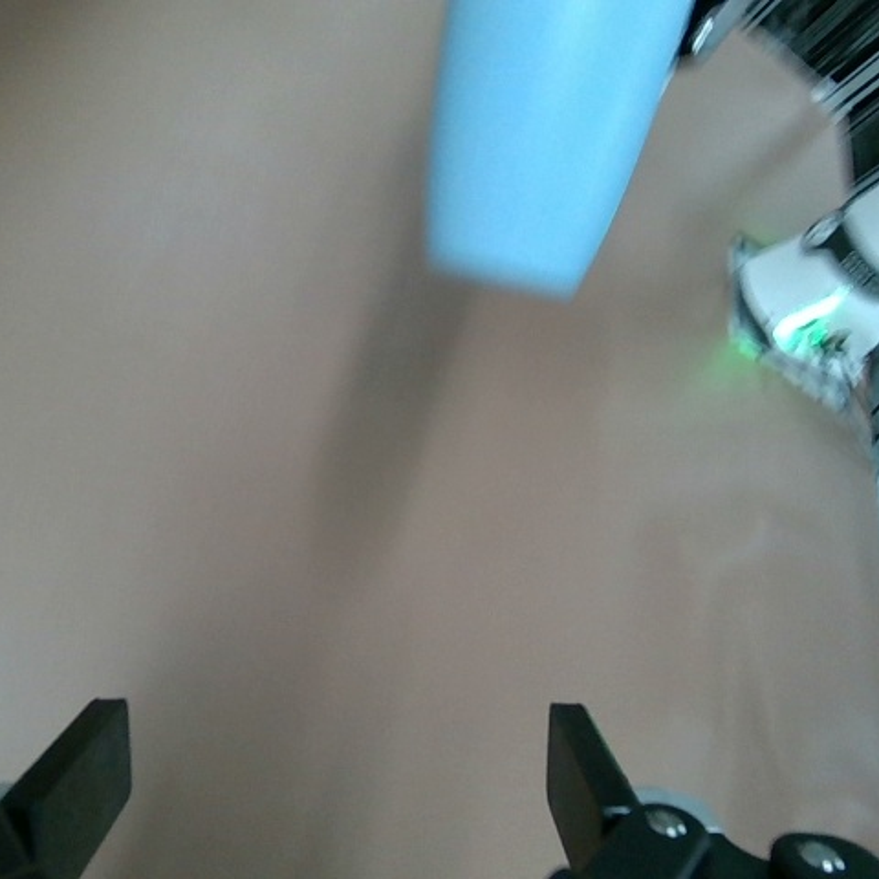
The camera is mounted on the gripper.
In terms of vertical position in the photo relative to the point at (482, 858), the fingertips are further up.
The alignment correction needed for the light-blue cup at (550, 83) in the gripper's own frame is 7.6 cm to the right and 19.9 cm up.
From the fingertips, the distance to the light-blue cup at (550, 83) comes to 25.5 cm.
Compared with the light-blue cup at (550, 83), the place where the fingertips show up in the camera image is lower.
